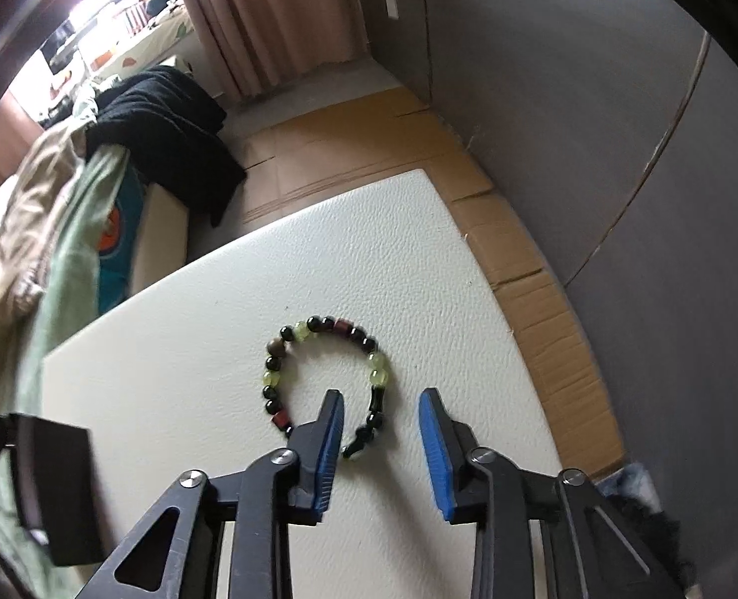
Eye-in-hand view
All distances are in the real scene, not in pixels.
A straight line from pixel (417, 81) to pixel (258, 238) would be 103.7 cm long.
Measured from the camera, pixel (498, 197) is 69.6 cm away.
Ranking pixel (597, 475) and pixel (417, 81) by depth, the farther comes out as pixel (417, 81).
